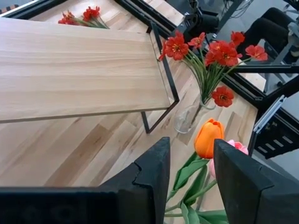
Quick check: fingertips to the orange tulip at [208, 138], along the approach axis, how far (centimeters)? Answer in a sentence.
The remaining forward travel before the fingers are even with the orange tulip at [208, 138] is 10.5 cm.
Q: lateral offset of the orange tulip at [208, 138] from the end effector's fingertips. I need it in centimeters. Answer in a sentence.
Seen from the wrist camera, the orange tulip at [208, 138] is offset from the fingertips by 2.5 cm to the right.
